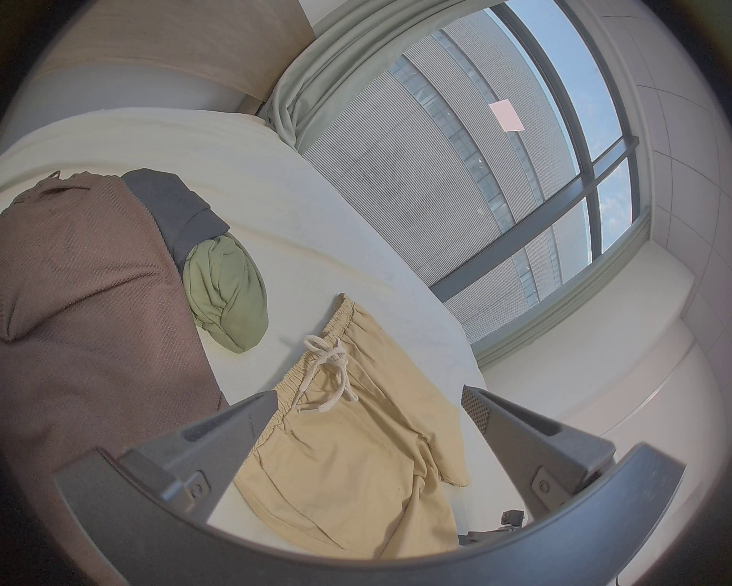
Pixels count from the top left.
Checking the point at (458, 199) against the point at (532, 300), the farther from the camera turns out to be the point at (532, 300).
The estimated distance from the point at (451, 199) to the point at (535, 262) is 892 mm.
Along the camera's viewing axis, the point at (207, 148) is 289 mm out.
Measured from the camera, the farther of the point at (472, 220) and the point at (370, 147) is the point at (472, 220).
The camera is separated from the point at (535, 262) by 1264 mm.
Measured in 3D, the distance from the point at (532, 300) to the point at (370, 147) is 1813 mm.
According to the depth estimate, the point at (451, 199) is 1110 mm from the camera.
